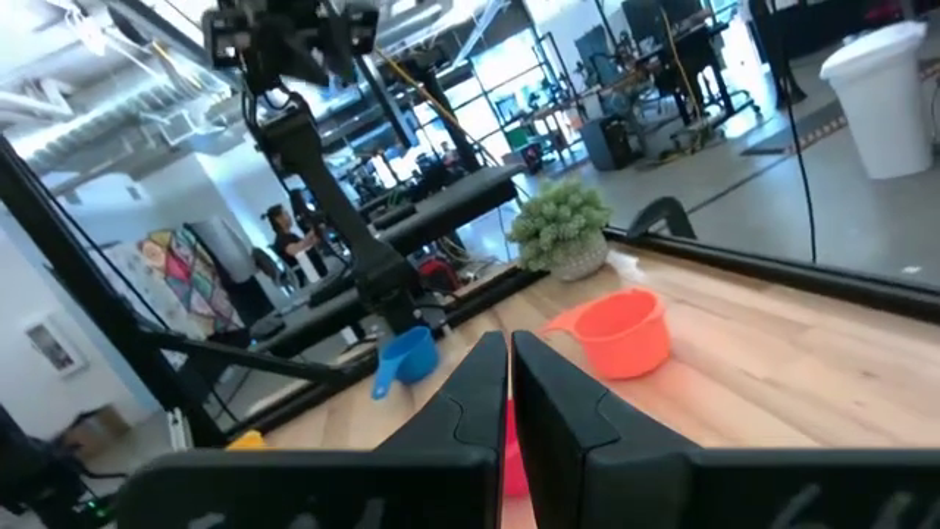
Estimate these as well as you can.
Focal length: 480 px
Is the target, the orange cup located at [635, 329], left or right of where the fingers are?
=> right
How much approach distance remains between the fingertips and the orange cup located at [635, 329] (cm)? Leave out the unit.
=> 27.4
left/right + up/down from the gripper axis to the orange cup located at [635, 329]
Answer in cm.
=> right by 13.7, then down by 14.2
